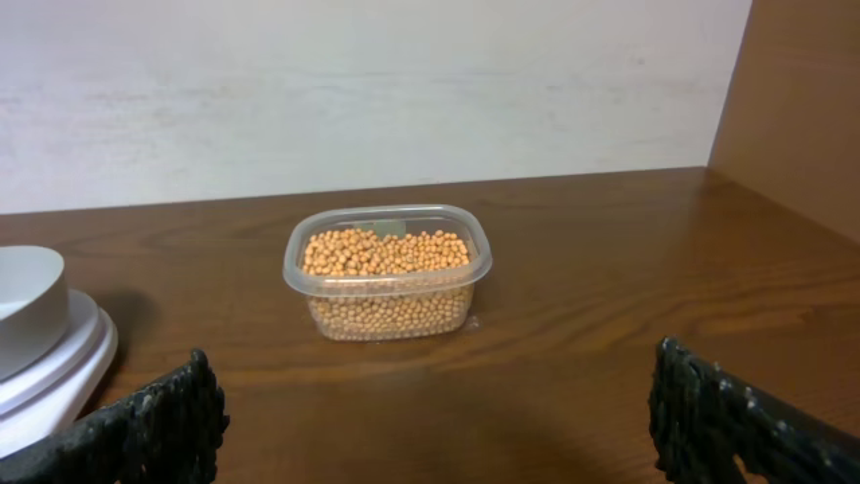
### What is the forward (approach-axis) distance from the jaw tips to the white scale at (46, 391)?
5.5 in along the approach axis.

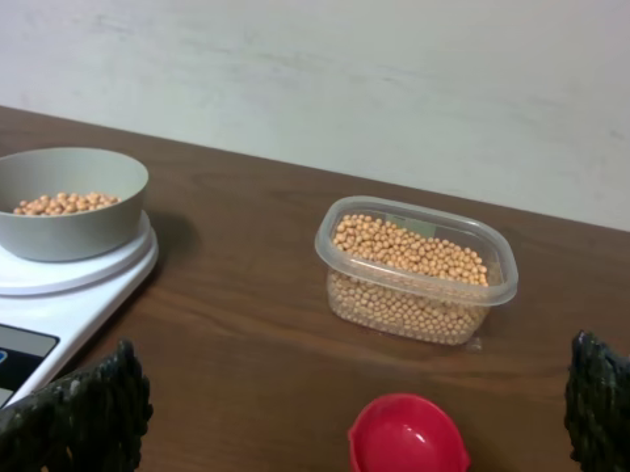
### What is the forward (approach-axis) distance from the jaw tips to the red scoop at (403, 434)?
4.3 in along the approach axis.

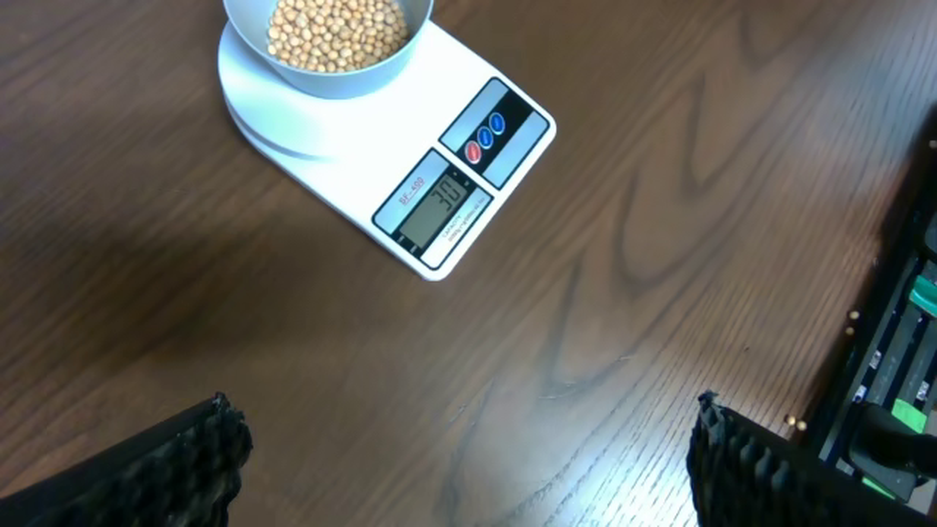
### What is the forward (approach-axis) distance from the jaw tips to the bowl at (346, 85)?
8.8 in along the approach axis.

